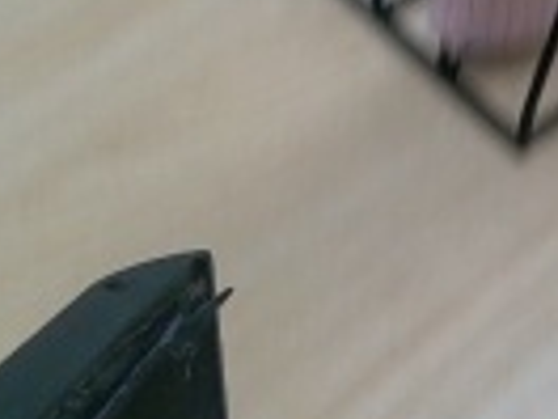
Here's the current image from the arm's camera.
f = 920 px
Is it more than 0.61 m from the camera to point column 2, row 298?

No

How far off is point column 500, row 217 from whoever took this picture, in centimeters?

21.7 cm, roughly.

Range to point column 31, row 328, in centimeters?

Its depth is about 23.8 cm.

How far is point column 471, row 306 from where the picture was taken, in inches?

Roughly 8.2 in from the viewpoint.

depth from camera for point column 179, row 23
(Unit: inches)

It's about 11.2 in away.

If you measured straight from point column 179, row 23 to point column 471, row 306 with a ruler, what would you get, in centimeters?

Roughly 13.0 cm.

